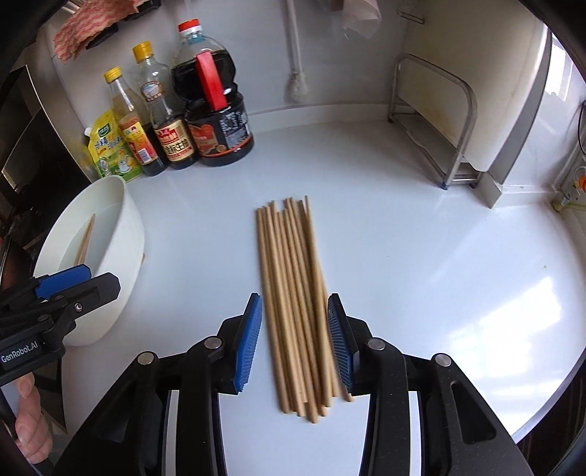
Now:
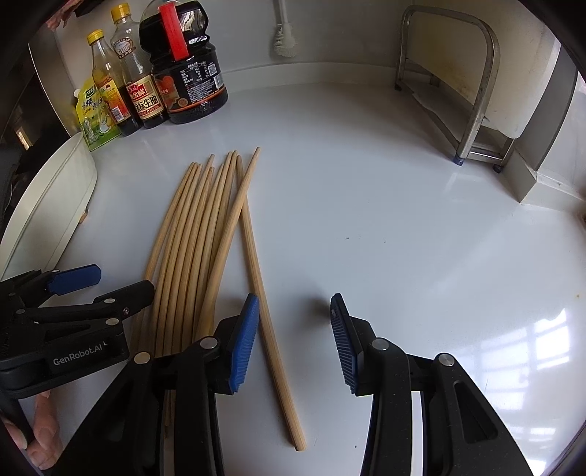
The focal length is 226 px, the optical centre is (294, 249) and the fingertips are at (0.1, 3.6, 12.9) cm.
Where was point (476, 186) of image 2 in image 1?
[457, 201]
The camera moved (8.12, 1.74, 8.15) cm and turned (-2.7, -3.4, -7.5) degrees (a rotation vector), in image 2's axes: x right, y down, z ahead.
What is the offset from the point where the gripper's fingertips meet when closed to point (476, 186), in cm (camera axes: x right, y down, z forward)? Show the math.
Same point in image 1: (457, 201)
Lens distortion: too large to triangulate
Depth by eye ~ 16.7 cm
Right of the camera ~ 18.5 cm
Down from the camera ~ -6.4 cm
Offset = (right, down, depth) - fingertips = (18.5, -6.4, 16.7) - (0.1, 3.6, 12.9) = (18.4, -10.0, 3.8) cm
Between the fingers? no
